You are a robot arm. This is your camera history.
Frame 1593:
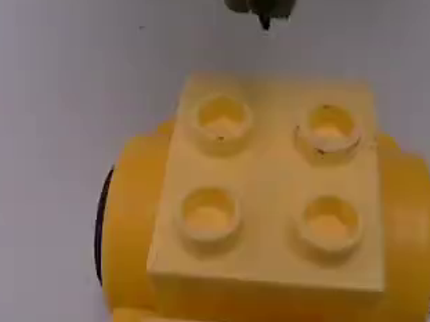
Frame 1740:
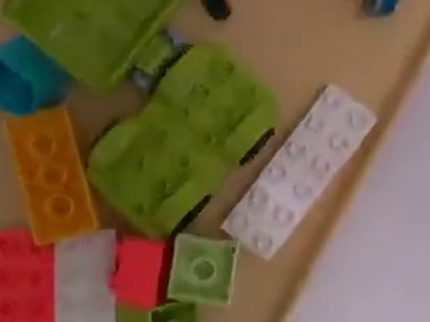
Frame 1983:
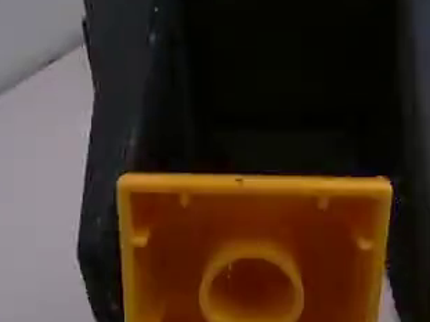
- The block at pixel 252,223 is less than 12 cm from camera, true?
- yes
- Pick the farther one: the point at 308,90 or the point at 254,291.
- the point at 308,90
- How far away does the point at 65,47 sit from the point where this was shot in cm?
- 78.6 cm
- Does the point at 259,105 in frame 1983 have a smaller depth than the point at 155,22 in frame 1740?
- yes
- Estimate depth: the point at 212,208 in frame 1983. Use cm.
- 6.4 cm
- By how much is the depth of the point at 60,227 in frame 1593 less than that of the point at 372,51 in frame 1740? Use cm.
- 17.0 cm
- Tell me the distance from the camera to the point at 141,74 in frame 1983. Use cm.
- 9.1 cm
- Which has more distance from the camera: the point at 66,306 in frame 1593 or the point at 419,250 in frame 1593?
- the point at 66,306 in frame 1593
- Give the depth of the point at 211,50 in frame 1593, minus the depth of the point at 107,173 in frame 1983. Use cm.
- 7.2 cm
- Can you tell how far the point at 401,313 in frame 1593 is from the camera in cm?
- 8.5 cm
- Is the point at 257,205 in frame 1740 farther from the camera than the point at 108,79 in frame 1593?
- yes
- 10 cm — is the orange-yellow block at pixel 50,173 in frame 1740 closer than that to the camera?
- no
